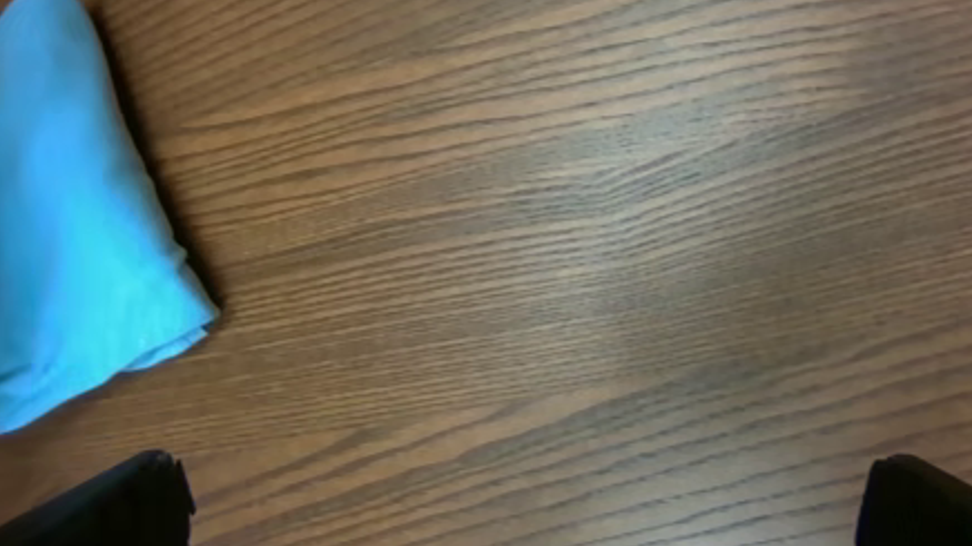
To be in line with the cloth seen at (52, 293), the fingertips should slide 21.9 centimeters to the left.
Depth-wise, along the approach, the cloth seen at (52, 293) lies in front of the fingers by 21.5 centimeters.
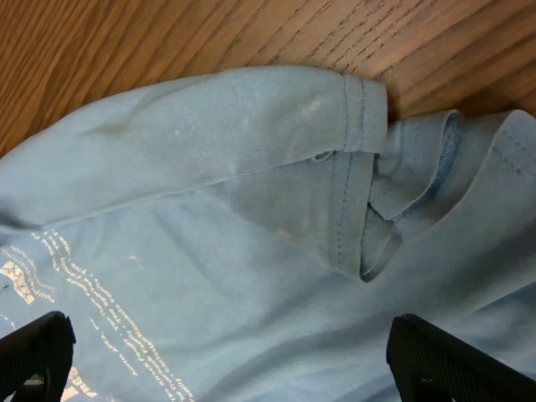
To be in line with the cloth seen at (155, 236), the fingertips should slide 4.7 centimeters to the left.
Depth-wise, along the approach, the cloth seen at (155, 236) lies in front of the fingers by 12.4 centimeters.
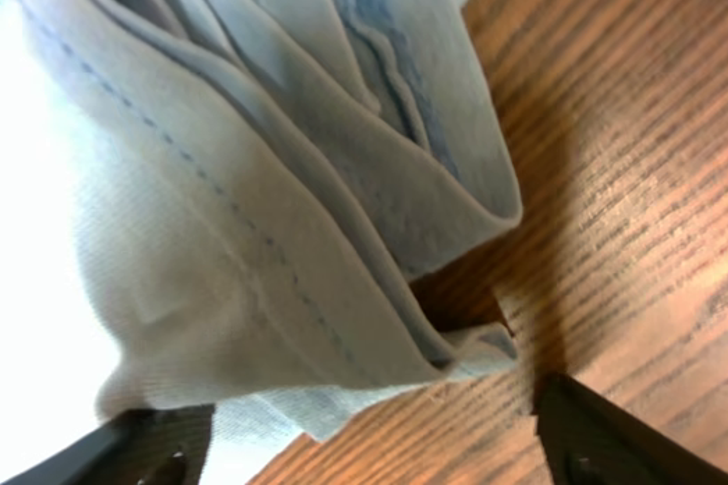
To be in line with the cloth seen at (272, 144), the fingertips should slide 1.5 centimeters to the left.
